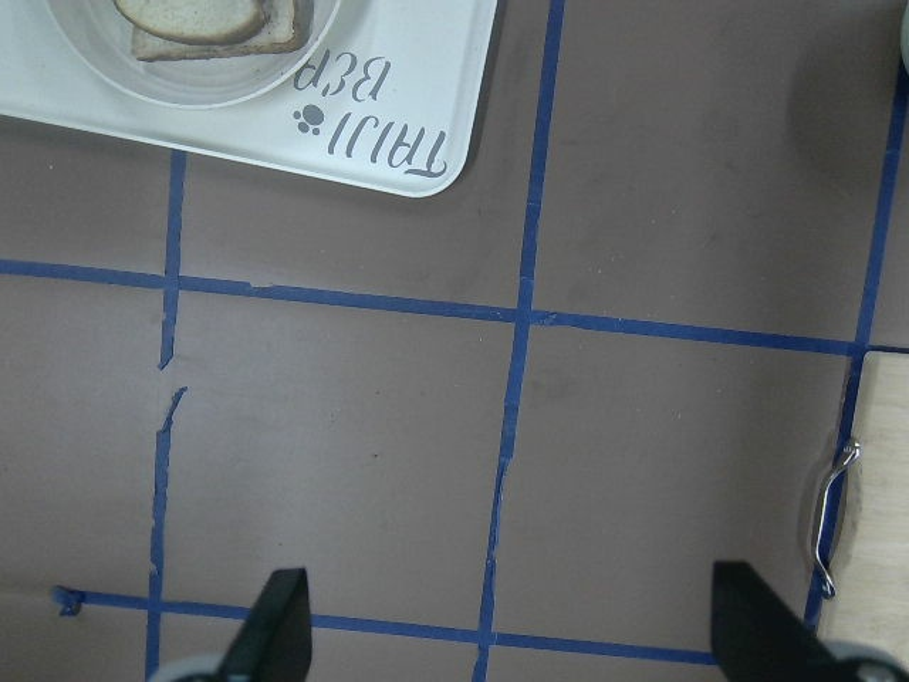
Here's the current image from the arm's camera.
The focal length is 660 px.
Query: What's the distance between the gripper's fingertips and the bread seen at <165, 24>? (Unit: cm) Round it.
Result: 40 centimeters
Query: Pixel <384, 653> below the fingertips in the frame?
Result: yes
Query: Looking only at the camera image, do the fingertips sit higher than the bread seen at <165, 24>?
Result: no
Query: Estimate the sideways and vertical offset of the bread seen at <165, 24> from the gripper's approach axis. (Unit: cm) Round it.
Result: left 19 centimeters and up 22 centimeters
